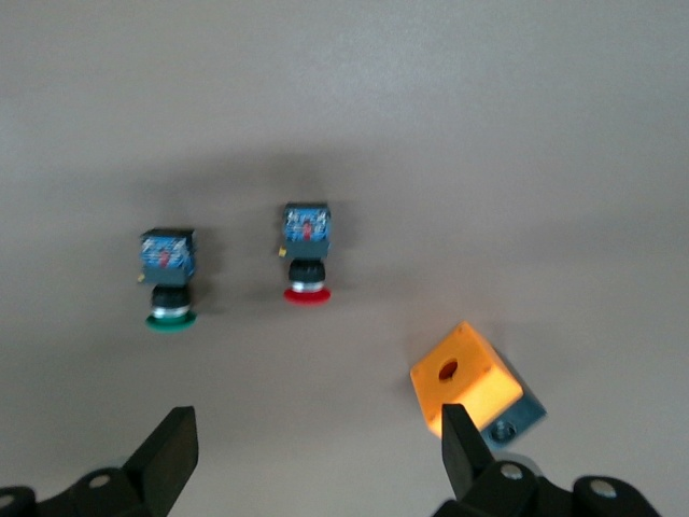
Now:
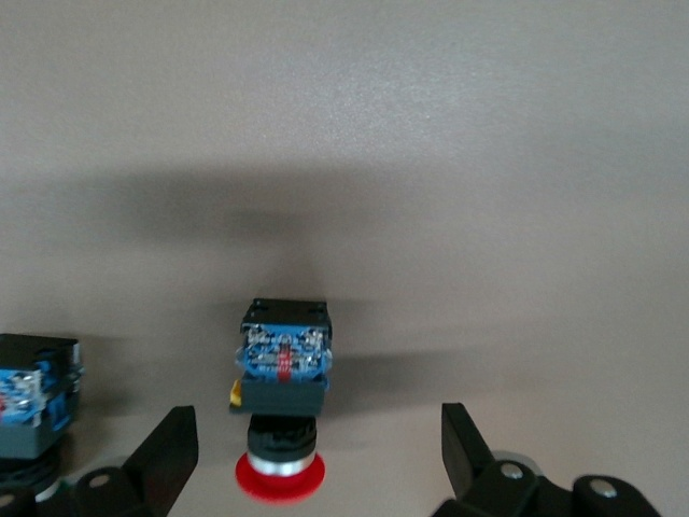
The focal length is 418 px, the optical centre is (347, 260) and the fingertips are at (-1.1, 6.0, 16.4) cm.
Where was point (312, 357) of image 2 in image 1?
[321, 227]
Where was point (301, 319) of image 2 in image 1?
[315, 207]
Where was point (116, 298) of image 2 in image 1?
[213, 206]
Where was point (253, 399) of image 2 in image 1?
[291, 250]
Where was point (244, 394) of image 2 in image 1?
[287, 248]
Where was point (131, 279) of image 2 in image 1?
[221, 195]
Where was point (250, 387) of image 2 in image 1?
[289, 244]
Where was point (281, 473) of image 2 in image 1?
[307, 289]
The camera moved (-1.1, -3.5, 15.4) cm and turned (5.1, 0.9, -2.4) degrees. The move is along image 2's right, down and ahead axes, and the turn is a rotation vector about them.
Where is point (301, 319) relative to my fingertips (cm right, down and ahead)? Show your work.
Match in image 1: (315, 207)
Lens distortion: small
Without the rotation = (315, 207) rotated by (-5.1, -0.9, 2.4) degrees = (310, 243)
Parallax in y = 243 - 319 = -76 px
Pixels from centre = 243 - 260 = -17 px
Depth = (focal length * move down - pixels from centre * move ahead) / parallax = (418 * (-3.5) - (-17) * 15.4) / (-76) = (-1463 - (-261.8)) / (-76) = -1201.2 / (-76) = 15.8 cm
Right of the camera = (x - centre x) * depth / focal length = (301 - 347) * 15.8 / 418 = -1.7 cm
Down from the camera = (y - centre y) * depth / focal length = (319 - 260) * 15.8 / 418 = 2.2 cm
From the fingertips = (right, down, depth) - fingertips = (-1.7, 2.2, 15.8) - (-1.1, 6.0, 16.4) = (-0.6, -3.8, -0.6) cm
Between the fingers? no
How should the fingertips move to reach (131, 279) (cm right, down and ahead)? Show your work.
Match in image 1: (221, 195)
Lens distortion: small
Without the rotation = (221, 195) rotated by (-5.1, -0.9, 2.4) degrees = (217, 227)
Parallax in x = 217 - 131 = 86 px
Pixels from centre = 217 - 347 = -130 px
Depth = (focal length * move right - pixels from centre * move ahead) / parallax = (418 * (-1.1) - (-130) * 15.4) / 86 = (-459.8 - (-2002)) / 86 = 1542.2 / 86 = 17.9 cm
Right of the camera = (x - centre x) * depth / focal length = (131 - 347) * 17.9 / 418 = -9.2 cm
Down from the camera = (y - centre y) * depth / focal length = (279 - 260) * 17.9 / 418 = 0.8 cm
From the fingertips = (right, down, depth) - fingertips = (-9.2, 0.8, 17.9) - (-1.1, 6.0, 16.4) = (-8.1, -5.2, 1.5) cm
Between the fingers? no
